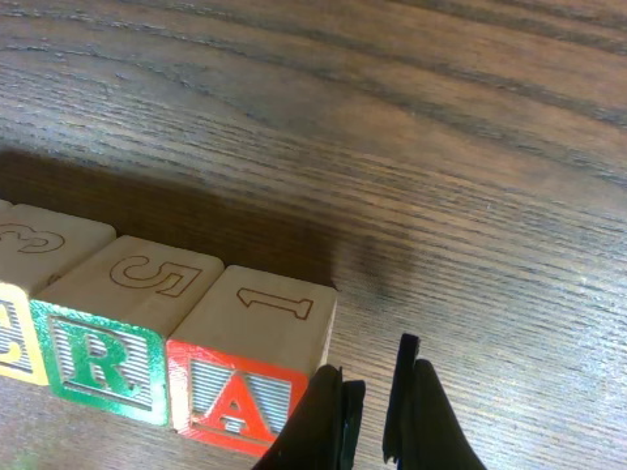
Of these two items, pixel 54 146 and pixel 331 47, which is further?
pixel 54 146

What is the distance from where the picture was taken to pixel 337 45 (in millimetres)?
82

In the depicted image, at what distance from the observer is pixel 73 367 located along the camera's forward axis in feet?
0.325

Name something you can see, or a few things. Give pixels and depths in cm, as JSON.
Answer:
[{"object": "cube", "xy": [241, 391], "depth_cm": 9.0}]

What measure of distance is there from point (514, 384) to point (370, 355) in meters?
0.039

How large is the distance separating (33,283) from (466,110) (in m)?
0.097

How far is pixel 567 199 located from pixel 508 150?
17 millimetres

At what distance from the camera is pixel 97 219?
11.7cm

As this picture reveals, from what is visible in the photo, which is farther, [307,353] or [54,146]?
[54,146]

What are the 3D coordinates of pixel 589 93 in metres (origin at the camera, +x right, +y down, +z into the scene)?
(0.052, -0.027, 0.075)

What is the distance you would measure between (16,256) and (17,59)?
0.147ft

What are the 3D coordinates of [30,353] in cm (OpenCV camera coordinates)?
(-6.4, 2.7, 10.1)

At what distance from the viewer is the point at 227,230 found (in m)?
0.108

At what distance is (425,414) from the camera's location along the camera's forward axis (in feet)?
0.215

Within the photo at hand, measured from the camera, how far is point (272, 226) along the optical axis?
10.5 centimetres

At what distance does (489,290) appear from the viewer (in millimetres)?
98

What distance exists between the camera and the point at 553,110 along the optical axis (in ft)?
0.255
